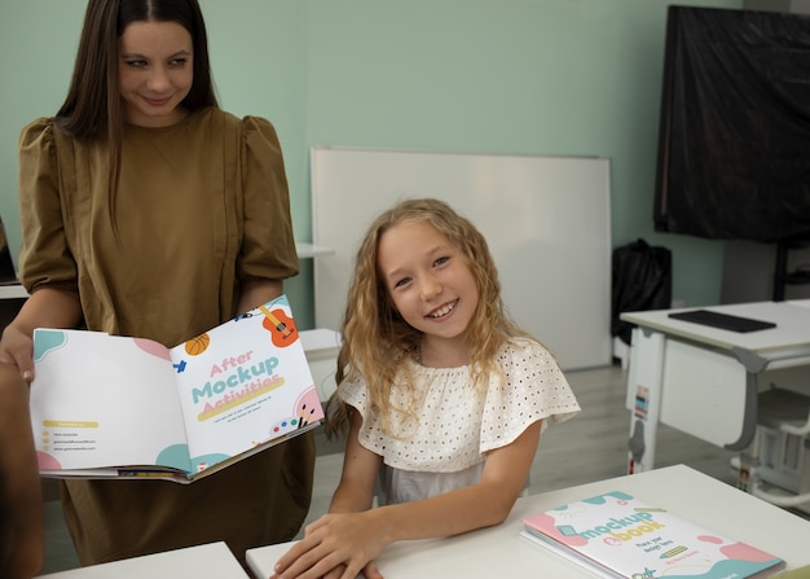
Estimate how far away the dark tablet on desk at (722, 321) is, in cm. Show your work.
Edges: (668, 315), (776, 326)
Physical size: about 37.6 cm
Size in the image = sqrt((776 - 668)^2 + (326 - 315)^2) = 109 px
Focal length: about 770 px
Distance = focal length * physical size / size in the image = 770 * 37.6 / 109 = 265.6 cm
